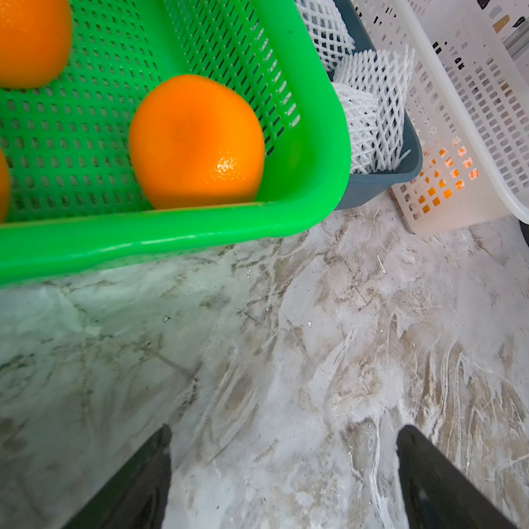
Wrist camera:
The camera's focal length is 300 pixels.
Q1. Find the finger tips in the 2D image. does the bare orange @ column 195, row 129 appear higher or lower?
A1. higher

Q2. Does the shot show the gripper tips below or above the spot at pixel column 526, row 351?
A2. below

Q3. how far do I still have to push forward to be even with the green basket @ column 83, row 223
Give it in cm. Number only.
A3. 1.5

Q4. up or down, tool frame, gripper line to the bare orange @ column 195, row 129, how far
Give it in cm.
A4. up by 8.2

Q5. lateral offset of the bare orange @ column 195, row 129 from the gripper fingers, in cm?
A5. left by 4.2

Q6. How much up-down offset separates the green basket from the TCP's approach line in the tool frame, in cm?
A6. up by 6.4

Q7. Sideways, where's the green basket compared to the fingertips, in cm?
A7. left by 5.4

